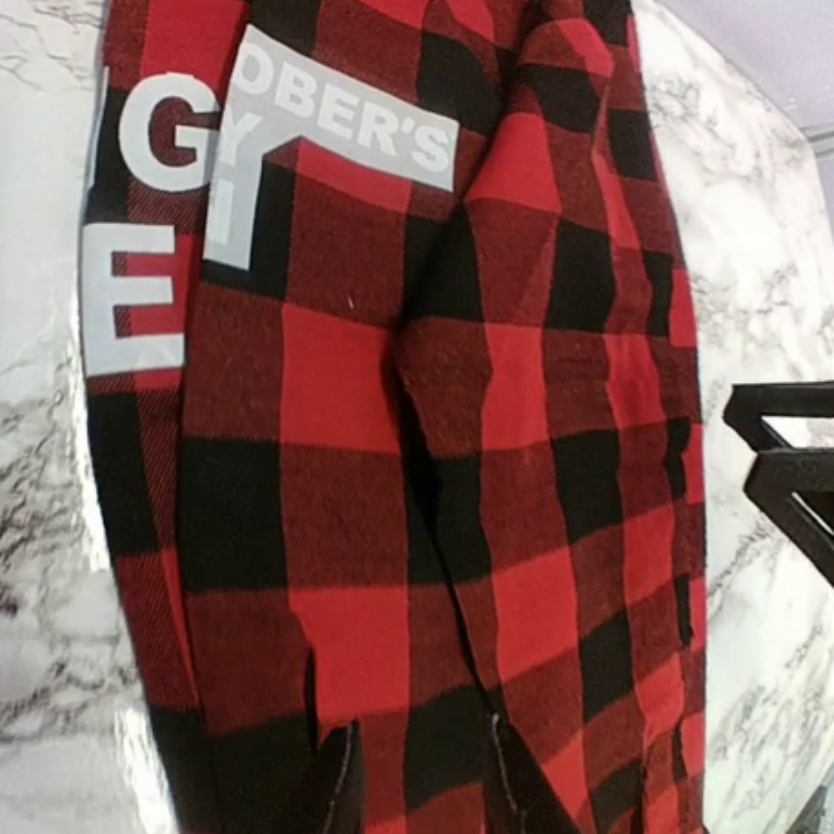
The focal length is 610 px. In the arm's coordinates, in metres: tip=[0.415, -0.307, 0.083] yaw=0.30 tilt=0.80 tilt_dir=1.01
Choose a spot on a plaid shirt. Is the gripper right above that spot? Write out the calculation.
Plaid shirt: pixel (404, 513)
Where the gripper would land: (273, 662)
Gap right in the image ≈ 0.042 m
Gap up in the image ≈ 0.035 m
Image right, in the arm's axes = (cos(yaw), sin(yaw)) = (cos(0.30), sin(0.30)) = (0.955, 0.296)
Image up, in the arm's axes = (-sin(yaw), cos(yaw)) = (-0.296, 0.955)
Move = gap right · image right + gap up · image up = 0.042 · (0.955, 0.296) + 0.035 · (-0.296, 0.955) = (0.030, 0.046) m
New position = tip + move = (0.415, -0.307) + (0.030, 0.046) = (0.445, -0.261) m
Length of the move = √(0.030² + 0.046²) = 0.055 m
Lined up (within 0.02 m)? 0.055 ≥ 0.02, so no
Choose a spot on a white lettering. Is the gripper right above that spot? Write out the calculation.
White lettering: pixel (109, 353)
Where the gripper would land: (273, 662)
Gap right in the image ≈ -0.036 m
Gap up in the image ≈ 0.075 m
Image right, in the arm's axes = (cos(yaw), sin(yaw)) = (cos(0.30), sin(0.30)) = (0.955, 0.296)
Image up, in the arm's axes = (-sin(yaw), cos(yaw)) = (-0.296, 0.955)
Move = gap right · image right + gap up · image up = -0.036 · (0.955, 0.296) + 0.075 · (-0.296, 0.955) = (-0.057, 0.061) m
New position = tip + move = (0.415, -0.307) + (-0.057, 0.061) = (0.358, -0.246) m
Length of the move = √((-0.057)² + 0.061²) = 0.083 m
Lined up (within 0.02 m)? 0.083 ≥ 0.02, so no
